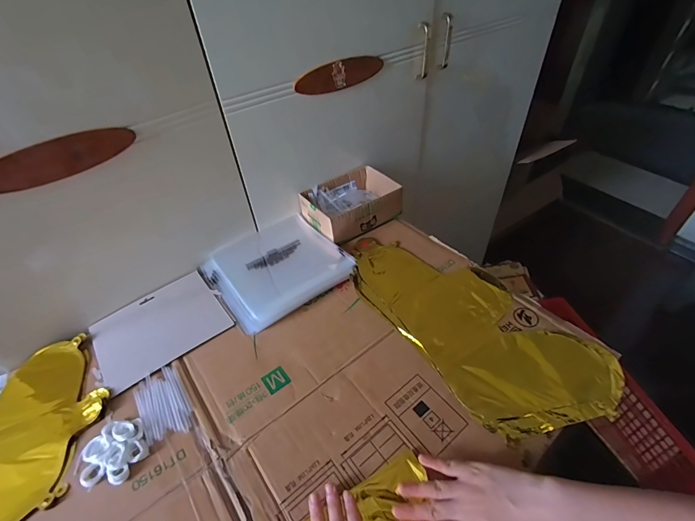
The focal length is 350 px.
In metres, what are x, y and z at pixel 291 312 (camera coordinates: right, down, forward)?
(-0.095, 0.088, 0.603)

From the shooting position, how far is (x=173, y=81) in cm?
67.7

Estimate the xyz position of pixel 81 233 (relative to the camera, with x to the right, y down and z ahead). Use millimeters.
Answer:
(-432, -44, 574)

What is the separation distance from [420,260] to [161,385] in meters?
0.474

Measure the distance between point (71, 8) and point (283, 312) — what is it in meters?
0.597

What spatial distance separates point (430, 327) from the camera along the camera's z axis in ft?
1.850

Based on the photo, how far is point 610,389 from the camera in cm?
49.3

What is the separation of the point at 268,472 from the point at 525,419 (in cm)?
33.6

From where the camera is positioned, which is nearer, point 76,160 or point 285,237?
point 76,160

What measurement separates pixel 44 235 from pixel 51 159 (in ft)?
0.479

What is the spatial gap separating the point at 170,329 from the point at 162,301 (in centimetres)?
7.1

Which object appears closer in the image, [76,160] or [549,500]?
[549,500]

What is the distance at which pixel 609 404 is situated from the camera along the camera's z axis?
47.7cm

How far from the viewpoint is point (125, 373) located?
1.754 ft

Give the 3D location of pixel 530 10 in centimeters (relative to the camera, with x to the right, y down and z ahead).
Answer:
(52.2, -71.1, 100.6)

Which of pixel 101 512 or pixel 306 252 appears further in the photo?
pixel 306 252

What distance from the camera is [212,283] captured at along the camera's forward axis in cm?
65.2

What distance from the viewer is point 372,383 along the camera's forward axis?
504mm

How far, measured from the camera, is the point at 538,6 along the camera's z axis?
982 millimetres

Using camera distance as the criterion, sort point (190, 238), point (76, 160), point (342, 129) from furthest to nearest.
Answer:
point (342, 129) → point (190, 238) → point (76, 160)

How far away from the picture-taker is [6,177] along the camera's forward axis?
0.438m

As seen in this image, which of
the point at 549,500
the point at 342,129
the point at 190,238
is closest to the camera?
the point at 549,500

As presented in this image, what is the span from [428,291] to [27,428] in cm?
61.6
